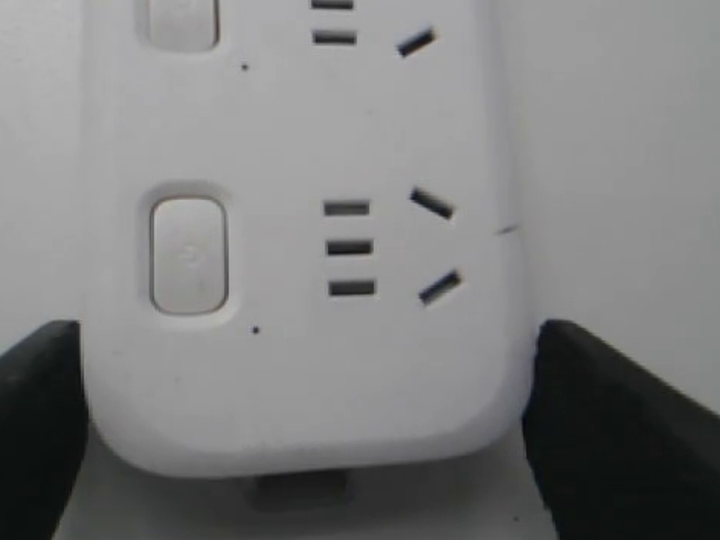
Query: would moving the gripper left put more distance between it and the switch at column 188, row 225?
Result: no
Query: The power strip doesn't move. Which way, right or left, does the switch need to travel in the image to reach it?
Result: right
